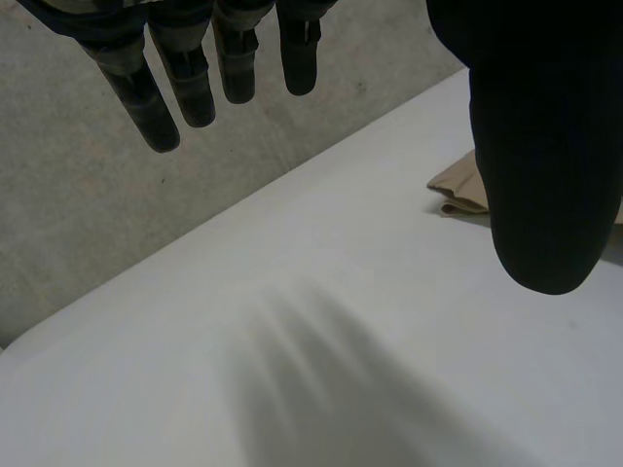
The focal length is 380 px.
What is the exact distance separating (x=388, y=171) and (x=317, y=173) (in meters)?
0.141

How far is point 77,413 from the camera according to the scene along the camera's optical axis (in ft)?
1.213

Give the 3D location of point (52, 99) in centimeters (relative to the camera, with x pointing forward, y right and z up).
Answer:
(57.3, -39.4, 20.8)

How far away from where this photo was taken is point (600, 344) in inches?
9.99

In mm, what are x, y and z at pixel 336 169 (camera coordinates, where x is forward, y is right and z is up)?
(644, 40, 113)

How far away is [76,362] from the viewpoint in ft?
1.458

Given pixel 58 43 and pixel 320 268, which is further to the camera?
pixel 58 43

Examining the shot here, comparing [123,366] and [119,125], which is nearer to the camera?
[123,366]

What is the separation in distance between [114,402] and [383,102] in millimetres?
697

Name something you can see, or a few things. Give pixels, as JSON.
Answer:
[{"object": "shorts", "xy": [462, 190]}]

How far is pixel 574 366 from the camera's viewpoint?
24.8 cm

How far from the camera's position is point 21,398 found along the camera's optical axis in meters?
0.423

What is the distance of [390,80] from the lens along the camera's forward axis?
0.786 m

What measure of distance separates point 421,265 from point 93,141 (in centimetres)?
54.1

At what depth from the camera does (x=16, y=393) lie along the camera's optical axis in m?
0.438

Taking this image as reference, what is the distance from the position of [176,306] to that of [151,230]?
0.247 m

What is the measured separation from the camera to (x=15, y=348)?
563 mm

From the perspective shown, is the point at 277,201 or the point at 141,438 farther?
the point at 277,201
